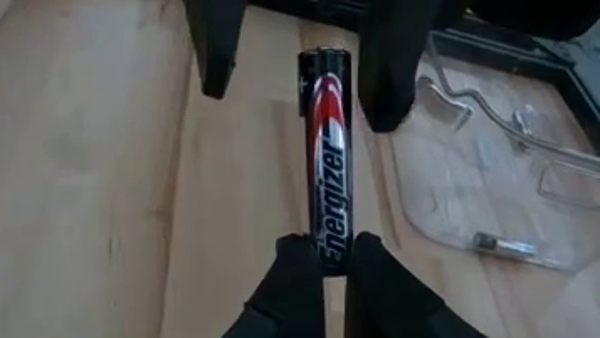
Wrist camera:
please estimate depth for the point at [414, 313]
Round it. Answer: Approximately 7 cm.
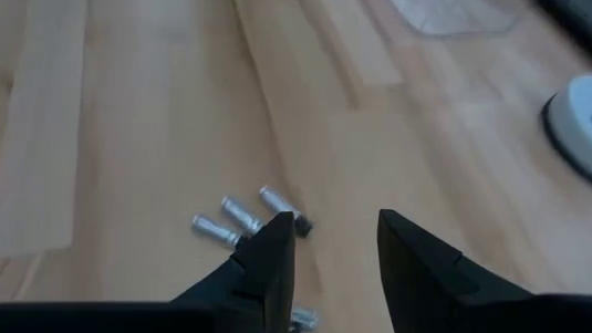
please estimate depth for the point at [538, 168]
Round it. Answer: Approximately 30 cm.
